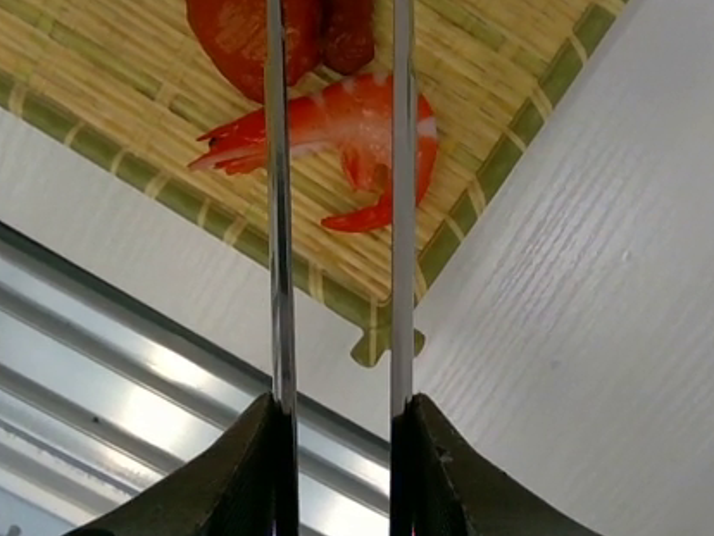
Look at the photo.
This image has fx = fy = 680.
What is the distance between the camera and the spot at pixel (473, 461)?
102 millimetres

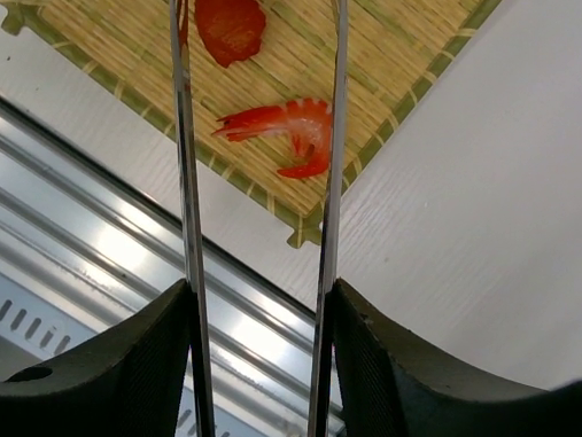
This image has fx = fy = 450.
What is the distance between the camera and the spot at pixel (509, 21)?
277 millimetres

